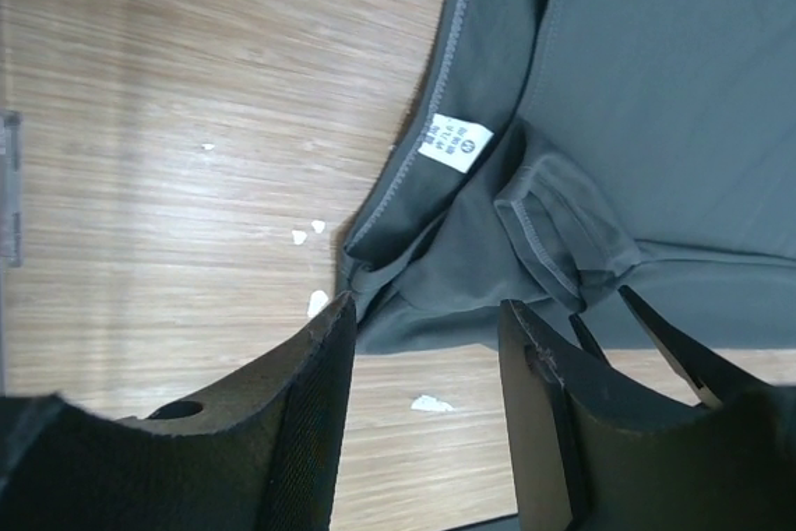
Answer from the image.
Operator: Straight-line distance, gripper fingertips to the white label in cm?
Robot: Around 13.4cm
